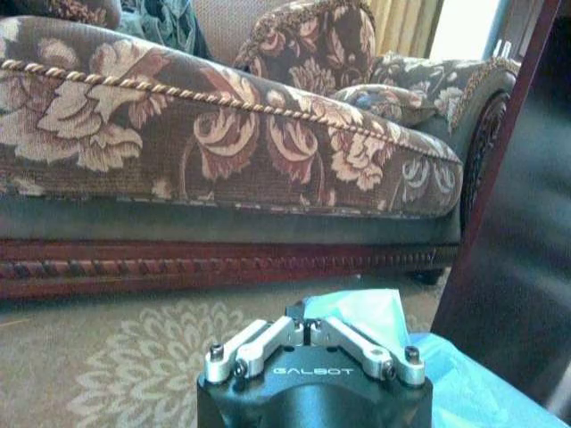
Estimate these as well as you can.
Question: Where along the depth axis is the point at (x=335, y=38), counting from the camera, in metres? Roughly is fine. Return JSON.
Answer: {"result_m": 1.40}

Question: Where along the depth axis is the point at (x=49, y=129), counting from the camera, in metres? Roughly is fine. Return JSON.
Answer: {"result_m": 0.44}

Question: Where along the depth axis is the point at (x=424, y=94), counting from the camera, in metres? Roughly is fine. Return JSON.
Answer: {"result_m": 1.25}

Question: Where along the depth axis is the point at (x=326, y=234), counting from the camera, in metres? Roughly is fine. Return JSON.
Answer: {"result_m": 0.87}

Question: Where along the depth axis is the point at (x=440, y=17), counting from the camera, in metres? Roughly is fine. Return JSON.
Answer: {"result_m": 2.52}

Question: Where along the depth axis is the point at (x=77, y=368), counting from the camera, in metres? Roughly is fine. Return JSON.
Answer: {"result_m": 0.55}

